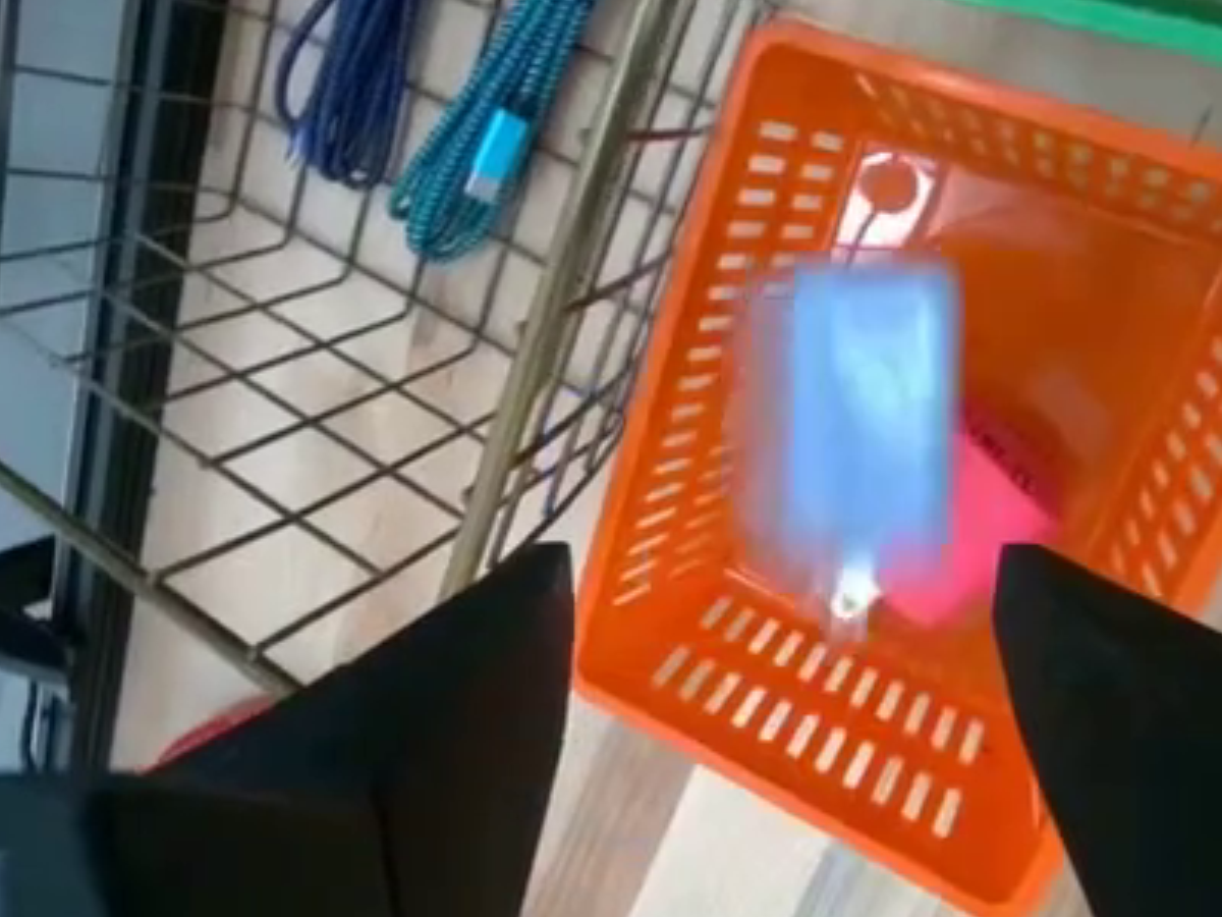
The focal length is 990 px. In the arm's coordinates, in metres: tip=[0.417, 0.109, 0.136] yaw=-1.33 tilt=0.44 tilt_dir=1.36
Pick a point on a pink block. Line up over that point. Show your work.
Pink block: at (997, 518)
Spot straight below the gripper: (968, 423)
Gap right in the image ~ 0.007 m
Gap up in the image ~ -0.022 m
Image right, in the arm's axes = (cos(yaw), sin(yaw)) = (cos(-1.33), sin(-1.33)) = (0.238, -0.971)
Image up, in the arm's axes = (-sin(yaw), cos(yaw)) = (0.971, 0.238)
Move = gap right * image right + gap up * image up = 0.007 * (0.238, -0.971) + (-0.022) * (0.971, 0.238) = (-0.020, -0.012) m
New position = tip + move = (0.417, 0.109) + (-0.020, -0.012) = (0.397, 0.097) m
Length of the move = sqrt((-0.020)**2 + (-0.012)**2) = 0.023 m
Lined up already (within 0.02 m)? 0.023 >= 0.02, so no
